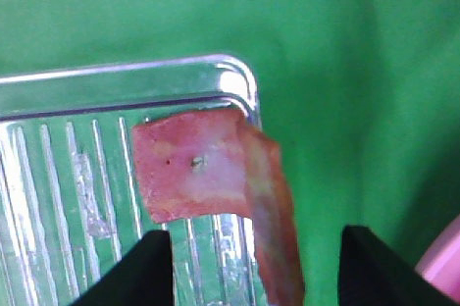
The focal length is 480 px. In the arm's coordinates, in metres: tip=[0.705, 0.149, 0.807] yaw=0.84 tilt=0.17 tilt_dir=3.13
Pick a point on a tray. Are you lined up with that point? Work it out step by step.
Tray: at (42, 211)
Going straight down, the gripper lands at: (252, 262)
Gap right in the picture ≈ -0.098 m
Gap up in the picture ≈ -0.023 m (measured parallel to the ground, though from here the point appears above the landing spot)
Picture right, in the arm's axes = (cos(yaw), sin(yaw)) = (cos(0.84), sin(0.84)) = (0.667, 0.745)
Picture up, in the arm's axes = (-sin(yaw), cos(yaw)) = (-0.745, 0.667)
Move = gap right * picture right + gap up * picture up = -0.098 * (0.667, 0.745) + (-0.023) * (-0.745, 0.667) = (-0.048, -0.088) m
Goal = tip + move = (0.705, 0.149) + (-0.048, -0.088) = (0.657, 0.061) m
Length of the move = sqrt((-0.048)^2 + (-0.088)^2) = 0.100 m
Lined up (within 0.02 m)? 0.100 >= 0.02, so no
